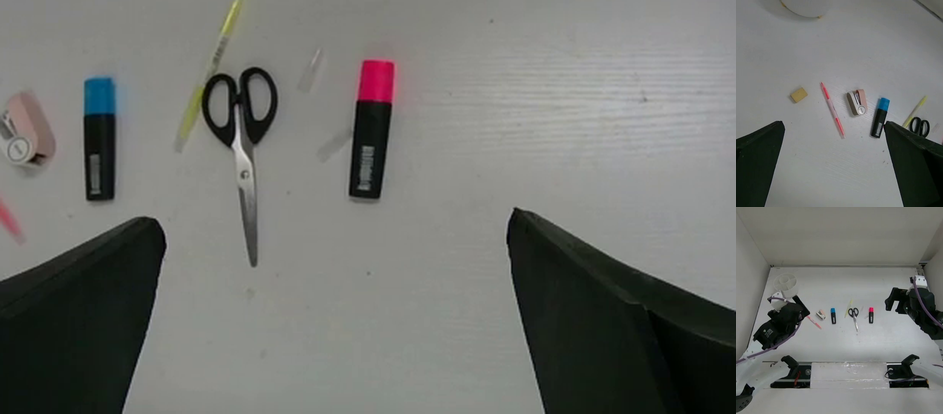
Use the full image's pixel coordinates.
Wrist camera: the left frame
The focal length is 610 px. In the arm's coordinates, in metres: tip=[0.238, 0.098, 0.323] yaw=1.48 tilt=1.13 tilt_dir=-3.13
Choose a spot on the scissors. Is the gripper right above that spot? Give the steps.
Scissors: pixel (241, 138)
Spot straight below the gripper: (446, 275)
Offset right in the image ≈ -0.157 m
Offset up in the image ≈ 0.111 m
Image right, in the arm's axes = (cos(yaw), sin(yaw)) = (cos(1.48), sin(1.48)) = (0.091, 0.996)
Image up, in the arm's axes = (-sin(yaw), cos(yaw)) = (-0.996, 0.091)
Move = offset right × image right + offset up × image up = -0.157 × (0.091, 0.996) + 0.111 × (-0.996, 0.091) = (-0.125, -0.146) m
Target = tip + move = (0.238, 0.098) + (-0.125, -0.146) = (0.113, -0.048) m
Length of the move = √((-0.125)² + (-0.146)²) = 0.192 m
Lined up (within 0.02 m)? 0.192 ≥ 0.02, so no
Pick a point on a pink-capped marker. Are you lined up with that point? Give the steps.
Pink-capped marker: pixel (371, 127)
Spot straight below the gripper: (446, 275)
Offset right in the image ≈ -0.049 m
Offset up in the image ≈ 0.109 m
Image right, in the arm's axes = (cos(yaw), sin(yaw)) = (cos(1.48), sin(1.48)) = (0.091, 0.996)
Image up, in the arm's axes = (-sin(yaw), cos(yaw)) = (-0.996, 0.091)
Move = offset right × image right + offset up × image up = -0.049 × (0.091, 0.996) + 0.109 × (-0.996, 0.091) = (-0.113, -0.039) m
Target = tip + move = (0.238, 0.098) + (-0.113, -0.039) = (0.125, 0.059) m
Length of the move = √((-0.113)² + (-0.039)²) = 0.120 m
Lined up (within 0.02 m)? 0.120 ≥ 0.02, so no
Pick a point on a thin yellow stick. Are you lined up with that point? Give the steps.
Thin yellow stick: pixel (211, 69)
Spot straight below the gripper: (446, 275)
Offset right in the image ≈ -0.185 m
Offset up in the image ≈ 0.173 m
Image right, in the arm's axes = (cos(yaw), sin(yaw)) = (cos(1.48), sin(1.48)) = (0.091, 0.996)
Image up, in the arm's axes = (-sin(yaw), cos(yaw)) = (-0.996, 0.091)
Move = offset right × image right + offset up × image up = -0.185 × (0.091, 0.996) + 0.173 × (-0.996, 0.091) = (-0.189, -0.169) m
Target = tip + move = (0.238, 0.098) + (-0.189, -0.169) = (0.049, -0.071) m
Length of the move = √((-0.189)² + (-0.169)²) = 0.254 m
Lined up (within 0.02 m)? 0.254 ≥ 0.02, so no
